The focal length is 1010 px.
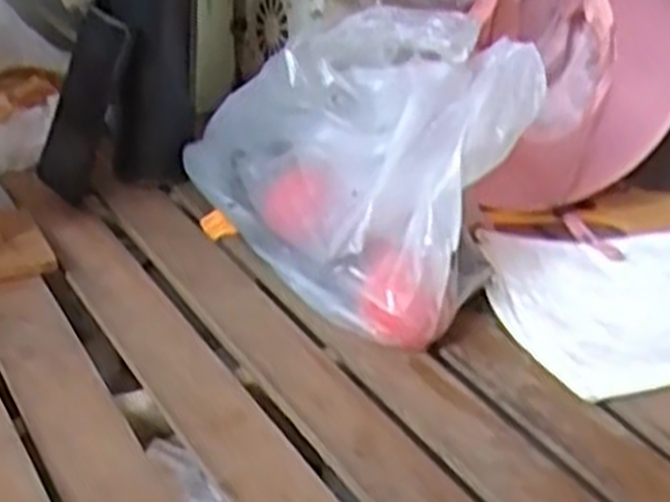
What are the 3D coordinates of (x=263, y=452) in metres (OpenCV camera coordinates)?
(-0.045, 0.126, 0.629)

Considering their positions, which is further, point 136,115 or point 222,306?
point 136,115

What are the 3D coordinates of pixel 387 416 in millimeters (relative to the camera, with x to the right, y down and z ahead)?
(36, 113, 693)

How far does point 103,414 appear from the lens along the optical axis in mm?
659

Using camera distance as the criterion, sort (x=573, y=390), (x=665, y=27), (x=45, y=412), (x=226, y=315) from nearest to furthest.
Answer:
1. (x=45, y=412)
2. (x=573, y=390)
3. (x=226, y=315)
4. (x=665, y=27)

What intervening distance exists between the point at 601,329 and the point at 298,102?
0.310 metres

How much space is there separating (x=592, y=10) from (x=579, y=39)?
0.122 metres

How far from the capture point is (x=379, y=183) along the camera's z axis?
76.0 centimetres

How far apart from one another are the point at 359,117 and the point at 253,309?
0.179 metres

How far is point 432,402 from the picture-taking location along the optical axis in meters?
0.710

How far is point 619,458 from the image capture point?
0.675 meters

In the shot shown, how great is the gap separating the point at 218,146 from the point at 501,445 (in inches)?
16.51

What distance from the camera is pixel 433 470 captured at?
63.8 centimetres

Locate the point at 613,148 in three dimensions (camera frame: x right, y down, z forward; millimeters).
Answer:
(268, -99, 996)

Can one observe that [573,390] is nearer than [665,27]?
Yes

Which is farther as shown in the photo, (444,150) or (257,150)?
(257,150)

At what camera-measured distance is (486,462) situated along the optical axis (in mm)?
655

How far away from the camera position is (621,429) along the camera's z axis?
0.700 meters

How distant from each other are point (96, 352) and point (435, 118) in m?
0.411

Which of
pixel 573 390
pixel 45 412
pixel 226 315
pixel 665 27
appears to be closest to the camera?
pixel 45 412

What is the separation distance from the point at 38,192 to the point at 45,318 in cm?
22.8

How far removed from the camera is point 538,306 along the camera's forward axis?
0.807 metres

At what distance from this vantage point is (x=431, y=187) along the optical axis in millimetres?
739
